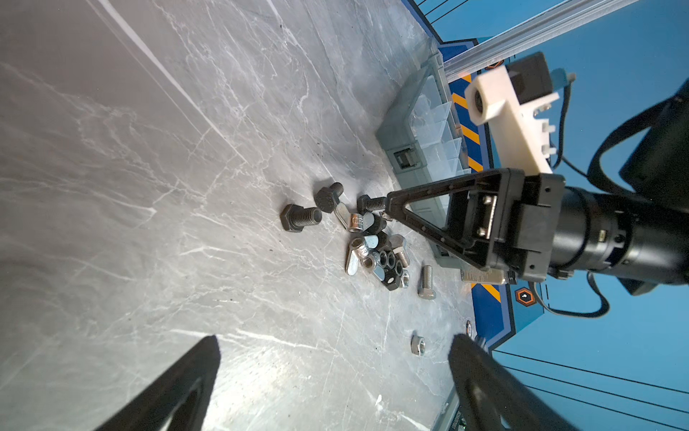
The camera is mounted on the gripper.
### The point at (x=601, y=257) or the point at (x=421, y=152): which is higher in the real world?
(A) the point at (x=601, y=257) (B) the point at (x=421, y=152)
A

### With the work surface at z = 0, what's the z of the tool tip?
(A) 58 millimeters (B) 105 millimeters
B

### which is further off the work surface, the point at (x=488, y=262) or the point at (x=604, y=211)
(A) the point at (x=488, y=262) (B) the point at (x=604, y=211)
B

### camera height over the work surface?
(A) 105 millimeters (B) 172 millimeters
B

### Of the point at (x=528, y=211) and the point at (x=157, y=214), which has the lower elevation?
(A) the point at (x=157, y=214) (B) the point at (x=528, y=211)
A

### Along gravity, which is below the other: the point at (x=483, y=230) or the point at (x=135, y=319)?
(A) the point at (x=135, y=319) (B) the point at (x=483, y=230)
A

